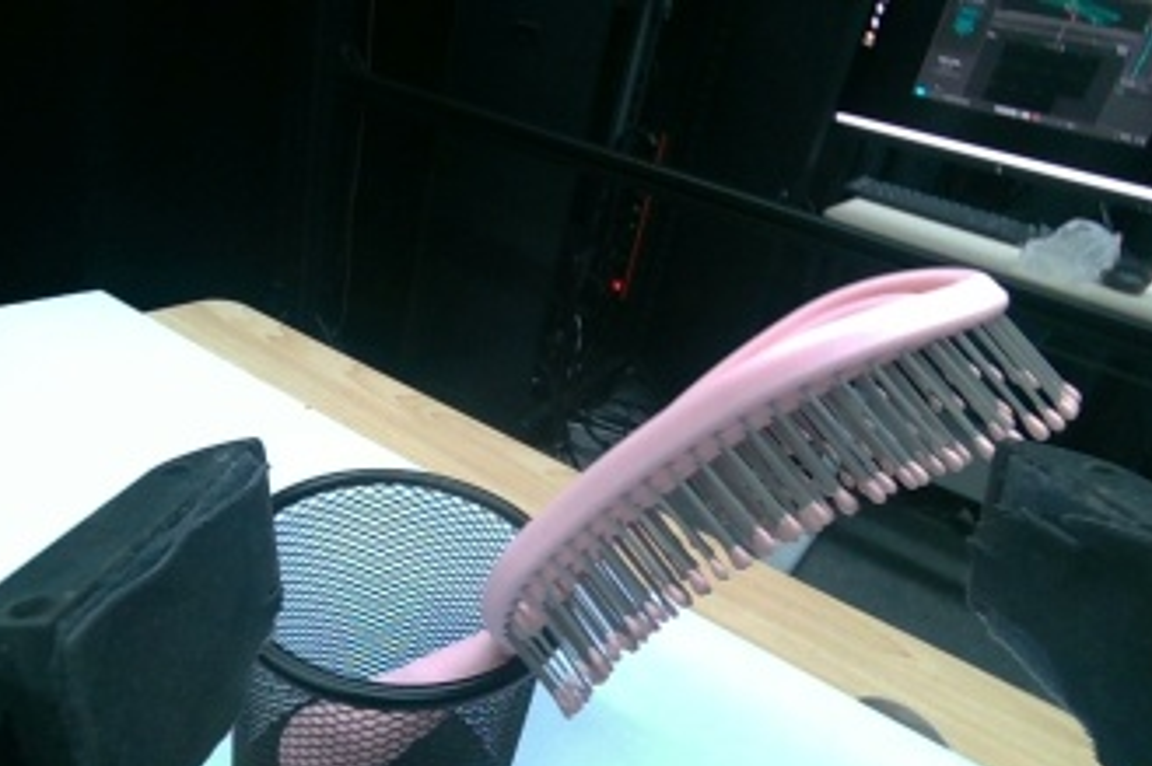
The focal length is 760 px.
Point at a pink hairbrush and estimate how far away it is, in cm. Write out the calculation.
Position in the image: (765, 466)
Endpoints: (480, 631), (1009, 323)
Size in the image = √((1009 − 480)² + (631 − 323)²) = 612 px
Real size ≈ 10.7 cm
Distance = focal length × real size / size in the image = 760 × 10.7 / 612 = 13.3 cm
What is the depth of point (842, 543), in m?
1.750
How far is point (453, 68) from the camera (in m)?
1.324
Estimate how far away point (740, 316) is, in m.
1.696
